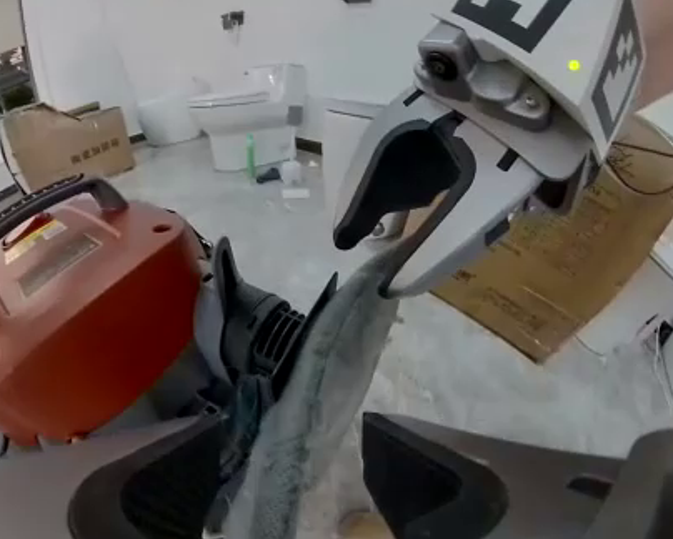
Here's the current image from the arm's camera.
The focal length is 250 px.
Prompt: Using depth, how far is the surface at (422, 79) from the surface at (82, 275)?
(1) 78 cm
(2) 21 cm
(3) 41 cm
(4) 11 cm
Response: (2) 21 cm

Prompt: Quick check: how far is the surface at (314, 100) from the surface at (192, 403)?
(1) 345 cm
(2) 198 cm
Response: (2) 198 cm

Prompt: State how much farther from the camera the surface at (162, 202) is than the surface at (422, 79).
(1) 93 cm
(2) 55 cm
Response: (1) 93 cm

